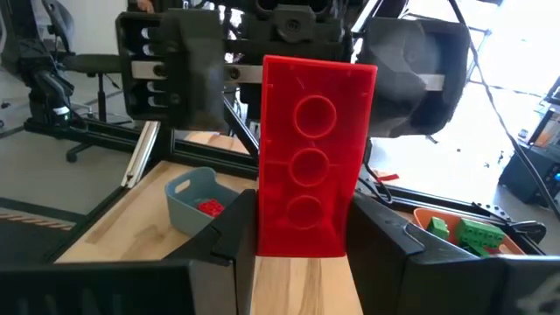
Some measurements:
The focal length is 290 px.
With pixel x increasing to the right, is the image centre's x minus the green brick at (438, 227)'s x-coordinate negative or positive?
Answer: negative
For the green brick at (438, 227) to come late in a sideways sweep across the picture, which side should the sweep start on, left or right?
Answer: left
